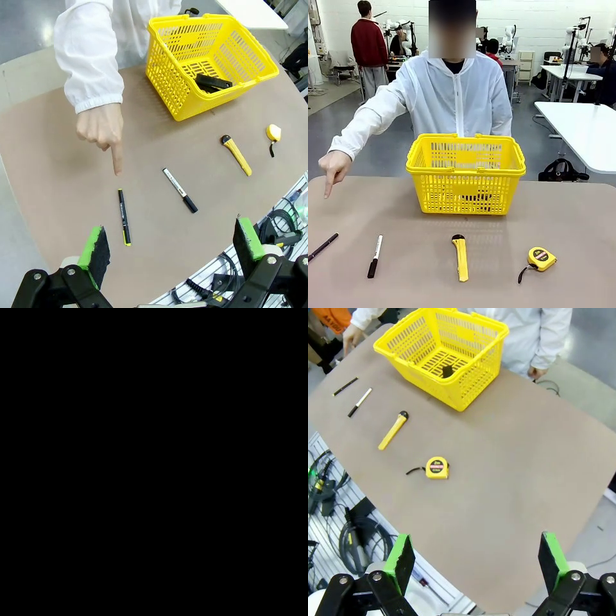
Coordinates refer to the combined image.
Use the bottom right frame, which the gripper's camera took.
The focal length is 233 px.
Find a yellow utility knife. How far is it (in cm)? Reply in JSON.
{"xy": [394, 430], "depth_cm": 68.9}
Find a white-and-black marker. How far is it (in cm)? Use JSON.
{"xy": [359, 402], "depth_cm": 76.9}
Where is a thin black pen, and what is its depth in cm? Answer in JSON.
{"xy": [344, 386], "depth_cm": 82.9}
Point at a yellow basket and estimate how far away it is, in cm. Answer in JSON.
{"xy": [443, 355], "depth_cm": 78.3}
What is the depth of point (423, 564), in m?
0.682
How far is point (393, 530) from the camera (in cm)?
74.2
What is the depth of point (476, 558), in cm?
53.6
